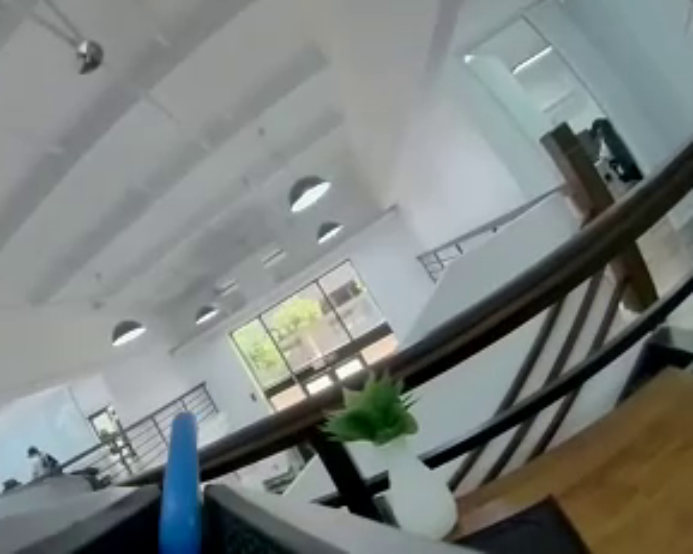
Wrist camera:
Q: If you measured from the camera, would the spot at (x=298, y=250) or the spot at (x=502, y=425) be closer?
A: The spot at (x=502, y=425)
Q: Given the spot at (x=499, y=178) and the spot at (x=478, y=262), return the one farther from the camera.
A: The spot at (x=499, y=178)
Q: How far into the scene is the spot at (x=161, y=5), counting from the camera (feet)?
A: 7.8 feet
